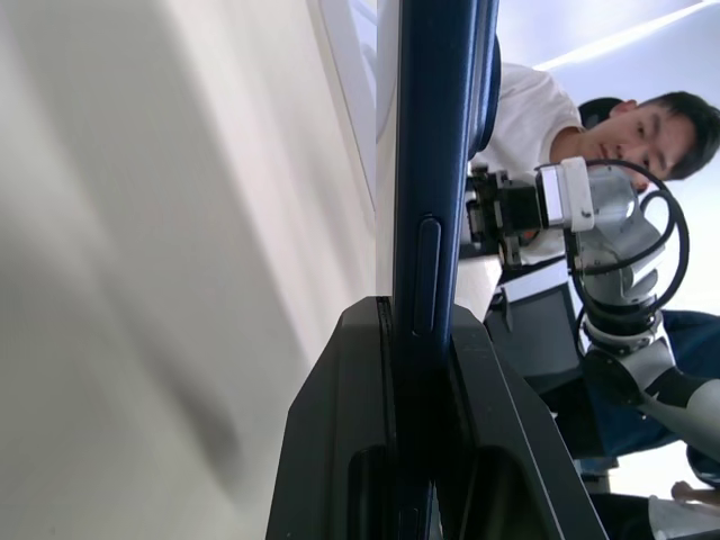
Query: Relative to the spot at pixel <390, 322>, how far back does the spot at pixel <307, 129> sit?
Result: Around 16.4 centimetres.
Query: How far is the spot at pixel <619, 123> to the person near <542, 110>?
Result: Around 16.8 centimetres.
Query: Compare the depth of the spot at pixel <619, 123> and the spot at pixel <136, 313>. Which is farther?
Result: The spot at pixel <619, 123>.
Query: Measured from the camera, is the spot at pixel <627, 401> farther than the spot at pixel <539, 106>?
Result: No.
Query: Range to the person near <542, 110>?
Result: Around 94.1 centimetres.
